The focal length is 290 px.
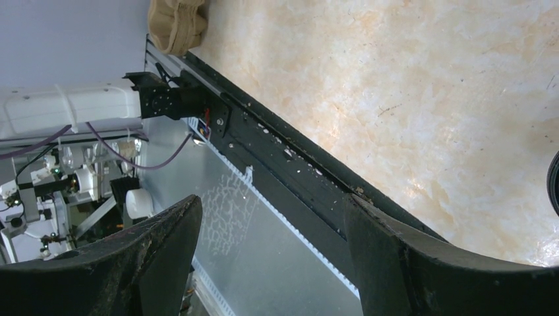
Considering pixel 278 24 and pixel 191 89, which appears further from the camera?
pixel 191 89

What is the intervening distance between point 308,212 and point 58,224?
3119mm

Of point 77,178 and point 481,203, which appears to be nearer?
point 481,203

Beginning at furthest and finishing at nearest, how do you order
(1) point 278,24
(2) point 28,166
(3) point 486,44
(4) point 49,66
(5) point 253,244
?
(2) point 28,166 > (4) point 49,66 > (5) point 253,244 > (1) point 278,24 > (3) point 486,44

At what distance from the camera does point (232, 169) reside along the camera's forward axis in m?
0.583

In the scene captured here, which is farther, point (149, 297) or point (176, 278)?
point (176, 278)

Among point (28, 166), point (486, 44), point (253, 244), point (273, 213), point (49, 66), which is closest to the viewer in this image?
point (486, 44)

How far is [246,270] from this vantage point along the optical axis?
61.4cm

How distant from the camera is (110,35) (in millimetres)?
704

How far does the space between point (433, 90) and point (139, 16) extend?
73.4 cm

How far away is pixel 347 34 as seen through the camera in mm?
361

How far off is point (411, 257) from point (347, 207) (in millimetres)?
66

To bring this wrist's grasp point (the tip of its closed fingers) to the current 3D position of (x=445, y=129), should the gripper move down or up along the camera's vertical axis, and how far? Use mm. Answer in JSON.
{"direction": "up", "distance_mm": 53}

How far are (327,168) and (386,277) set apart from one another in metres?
0.337

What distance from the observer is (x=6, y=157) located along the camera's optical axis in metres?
0.624

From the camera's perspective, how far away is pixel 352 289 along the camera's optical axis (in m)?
0.421

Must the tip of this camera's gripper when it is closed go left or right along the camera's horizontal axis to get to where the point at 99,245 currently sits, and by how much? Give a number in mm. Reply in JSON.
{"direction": "left", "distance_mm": 49}

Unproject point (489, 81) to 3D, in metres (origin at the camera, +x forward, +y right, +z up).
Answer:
(0.268, 0.199, 0.074)

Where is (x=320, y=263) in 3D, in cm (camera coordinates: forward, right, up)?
(45.9, 6.5, -16.6)

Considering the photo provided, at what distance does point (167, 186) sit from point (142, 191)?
0.534 ft

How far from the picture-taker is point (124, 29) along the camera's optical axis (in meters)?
0.718

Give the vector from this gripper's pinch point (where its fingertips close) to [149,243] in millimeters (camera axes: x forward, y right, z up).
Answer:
(-61, -36, -5)

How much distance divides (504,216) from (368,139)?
0.163 meters

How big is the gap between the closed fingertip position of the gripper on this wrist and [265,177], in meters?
0.366

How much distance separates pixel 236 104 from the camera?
54.6 cm

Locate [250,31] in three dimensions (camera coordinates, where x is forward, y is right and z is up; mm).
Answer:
(484, -51, 219)

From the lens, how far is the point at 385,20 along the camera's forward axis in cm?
32.4
